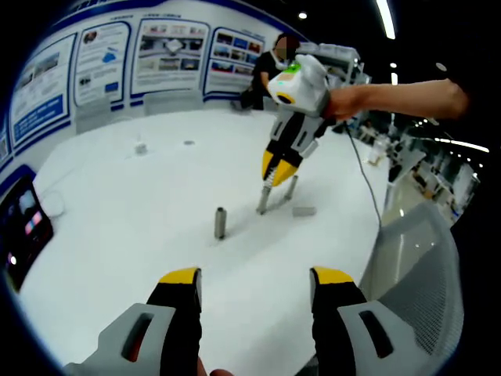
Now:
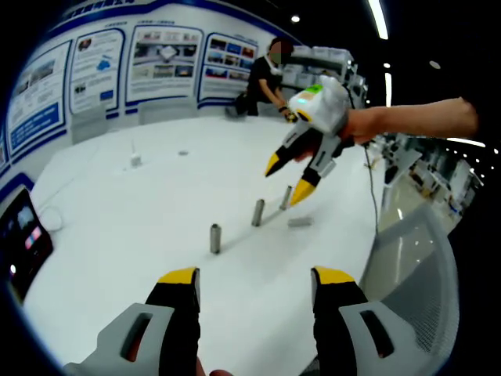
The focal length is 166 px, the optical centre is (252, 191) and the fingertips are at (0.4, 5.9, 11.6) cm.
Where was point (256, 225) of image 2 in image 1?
[261, 212]
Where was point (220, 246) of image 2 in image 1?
[225, 231]
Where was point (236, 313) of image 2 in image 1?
[239, 302]
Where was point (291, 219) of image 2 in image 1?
[295, 208]
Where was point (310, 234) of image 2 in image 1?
[314, 223]
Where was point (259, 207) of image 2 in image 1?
[264, 195]
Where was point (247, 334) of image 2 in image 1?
[249, 325]
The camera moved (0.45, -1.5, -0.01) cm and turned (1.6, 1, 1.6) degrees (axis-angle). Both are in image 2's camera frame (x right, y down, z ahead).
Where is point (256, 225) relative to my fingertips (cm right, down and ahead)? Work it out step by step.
In image 1: (261, 212)
Lens distortion: small
Corrected for the turn = (261, 212) rotated by (-1.6, -1, -1.6) degrees = (259, 216)
Disparity in y = 216 − 225 = -9 px, too small to triangulate
Estimated depth ≈ 30.6 cm
Right of the camera = (x − centre x) × depth / focal length = (256 − 252) × 30.6 / 166 = 0.7 cm
Down from the camera = (y − centre y) × depth / focal length = (225 − 191) × 30.6 / 166 = 6.3 cm
From the fingertips = (right, down, depth) − fingertips = (0.7, 6.3, 30.6) − (0.4, 5.9, 11.6) = (0.3, 0.4, 19.0) cm
Between the fingers? no
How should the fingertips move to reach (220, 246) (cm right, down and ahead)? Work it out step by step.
In image 1: (225, 231)
Lens distortion: small
Corrected for the turn = (225, 231) rotated by (-1.6, -1, -1.6) degrees = (223, 237)
Disparity in y = 237 − 246 = -9 px, too small to triangulate
Estimated depth ≈ 24.1 cm
Right of the camera ≈ -5.0 cm
Down from the camera ≈ 8.3 cm
From the fingertips = (right, down, depth) − fingertips = (-5.0, 8.3, 24.1) − (0.4, 5.9, 11.6) = (-5.4, 2.4, 12.5) cm
Between the fingers? no
